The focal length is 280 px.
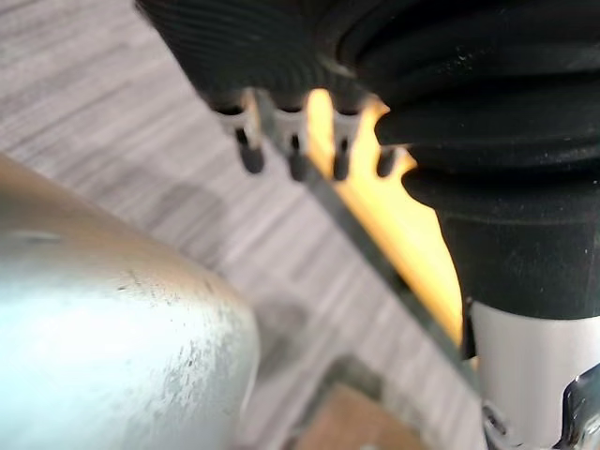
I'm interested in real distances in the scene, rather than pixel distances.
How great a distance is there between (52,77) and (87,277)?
1.873 feet

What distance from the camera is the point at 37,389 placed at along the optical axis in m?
0.078

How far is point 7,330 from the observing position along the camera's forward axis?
0.076 m

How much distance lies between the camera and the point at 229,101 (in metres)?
0.094

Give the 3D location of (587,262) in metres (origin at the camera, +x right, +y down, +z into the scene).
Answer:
(0.058, 0.006, 0.058)

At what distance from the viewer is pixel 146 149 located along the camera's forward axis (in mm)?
513

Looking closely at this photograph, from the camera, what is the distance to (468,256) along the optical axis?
7.3 cm

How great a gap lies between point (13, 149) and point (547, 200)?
62.3 centimetres

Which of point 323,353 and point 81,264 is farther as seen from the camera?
point 323,353

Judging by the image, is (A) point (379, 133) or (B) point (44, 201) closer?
(A) point (379, 133)

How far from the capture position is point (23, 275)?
3.11 inches

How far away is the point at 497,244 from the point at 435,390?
895mm

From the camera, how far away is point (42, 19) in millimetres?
457

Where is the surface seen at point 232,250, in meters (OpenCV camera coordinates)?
(-0.151, 0.034, 0.559)

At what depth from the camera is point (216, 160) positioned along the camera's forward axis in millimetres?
566

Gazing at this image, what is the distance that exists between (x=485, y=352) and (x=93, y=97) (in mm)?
639

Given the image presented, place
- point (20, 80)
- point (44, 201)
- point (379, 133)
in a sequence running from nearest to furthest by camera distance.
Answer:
1. point (379, 133)
2. point (44, 201)
3. point (20, 80)

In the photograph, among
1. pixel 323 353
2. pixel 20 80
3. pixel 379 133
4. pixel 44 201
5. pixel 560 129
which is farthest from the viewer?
pixel 323 353

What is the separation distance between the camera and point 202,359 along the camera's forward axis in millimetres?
124

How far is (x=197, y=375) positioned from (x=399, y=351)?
72.2cm

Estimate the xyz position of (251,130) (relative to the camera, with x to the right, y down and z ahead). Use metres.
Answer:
(-0.024, -0.044, 0.120)

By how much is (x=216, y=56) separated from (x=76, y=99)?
56.6cm

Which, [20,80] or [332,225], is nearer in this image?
[20,80]
